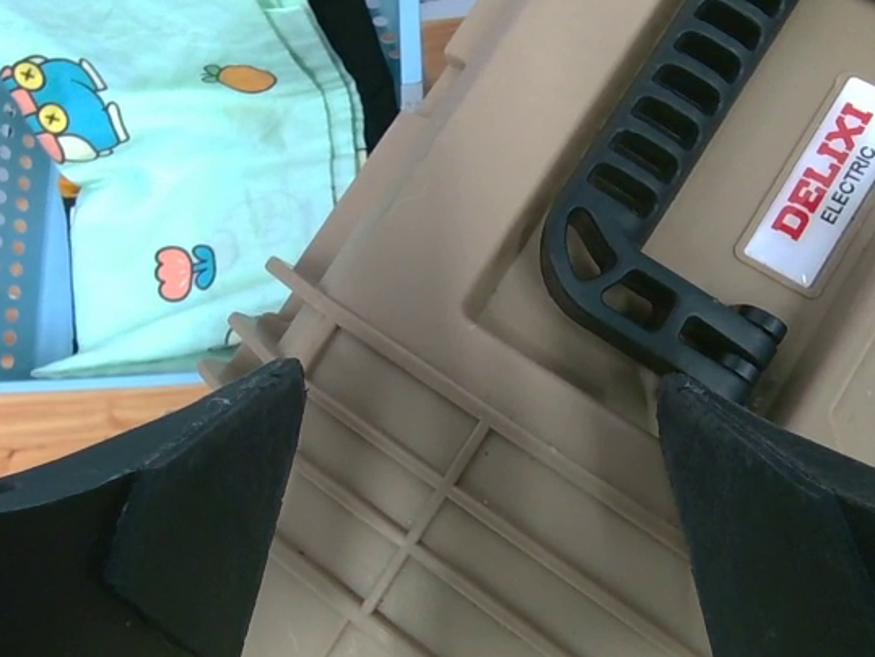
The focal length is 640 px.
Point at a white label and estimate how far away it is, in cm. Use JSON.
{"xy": [820, 199], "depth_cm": 17.3}
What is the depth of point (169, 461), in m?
0.09
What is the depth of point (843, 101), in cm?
17.8
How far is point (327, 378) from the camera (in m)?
0.17
